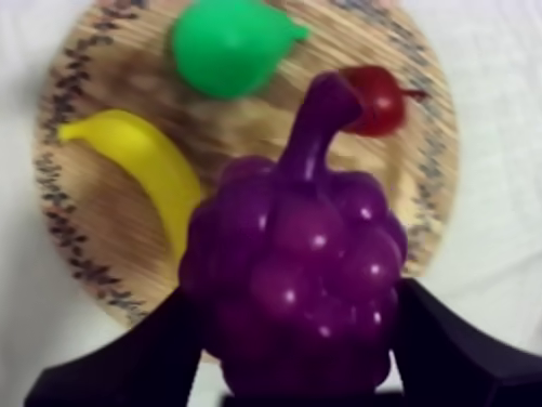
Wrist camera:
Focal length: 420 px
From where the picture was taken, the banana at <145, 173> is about 26.1 cm away.
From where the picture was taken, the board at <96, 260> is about 29.5 cm away.
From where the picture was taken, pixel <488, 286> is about 34.8 cm away.
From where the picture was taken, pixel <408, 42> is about 28.7 cm away.
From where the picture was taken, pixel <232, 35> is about 22.7 cm away.
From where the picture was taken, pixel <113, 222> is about 29.5 cm away.
